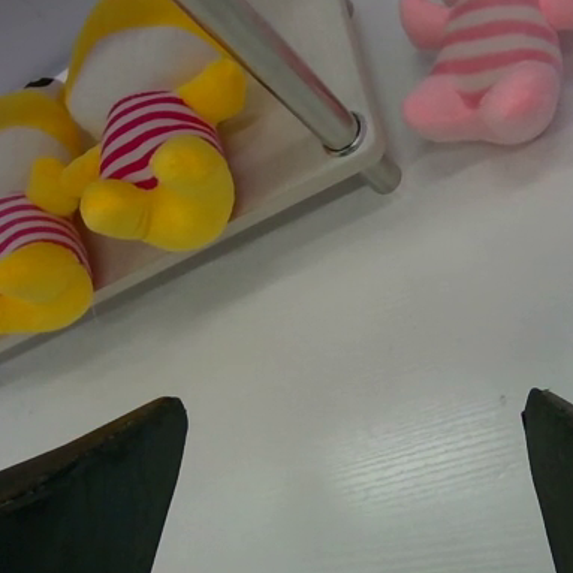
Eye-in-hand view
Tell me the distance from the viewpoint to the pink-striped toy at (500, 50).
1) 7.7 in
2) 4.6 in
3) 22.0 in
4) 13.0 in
4
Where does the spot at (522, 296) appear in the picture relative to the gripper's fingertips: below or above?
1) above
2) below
1
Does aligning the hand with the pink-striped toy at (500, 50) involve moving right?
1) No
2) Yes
2
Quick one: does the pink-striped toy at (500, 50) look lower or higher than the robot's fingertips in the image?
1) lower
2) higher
2
